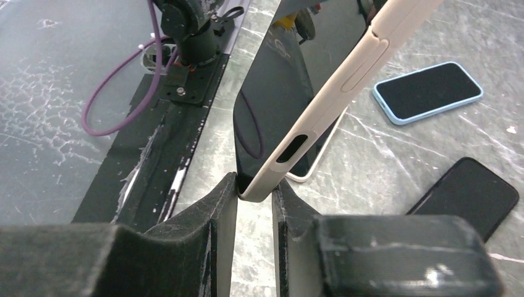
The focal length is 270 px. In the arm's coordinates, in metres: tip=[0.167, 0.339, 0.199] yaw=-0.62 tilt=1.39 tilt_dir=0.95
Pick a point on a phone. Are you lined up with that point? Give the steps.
Phone: at (472, 195)
Going straight down, the gripper lands at: (256, 180)
Gap right in the image ~ 0.249 m
Gap up in the image ~ 0.050 m (measured in the arm's xy plane; from this camera angle, the point appears below the landing spot)
Image right, in the arm's axes = (cos(yaw), sin(yaw)) = (cos(-0.62), sin(-0.62)) = (0.814, -0.581)
Image up, in the arm's axes = (-sin(yaw), cos(yaw)) = (0.581, 0.814)
Move = gap right * image right + gap up * image up = 0.249 * (0.814, -0.581) + 0.050 * (0.581, 0.814) = (0.232, -0.104) m
New position = tip + move = (0.167, 0.339) + (0.232, -0.104) = (0.399, 0.235) m
Distance to move = sqrt(0.232**2 + (-0.104)**2) = 0.254 m
Lined up (within 0.02 m)? 0.254 >= 0.02, so no
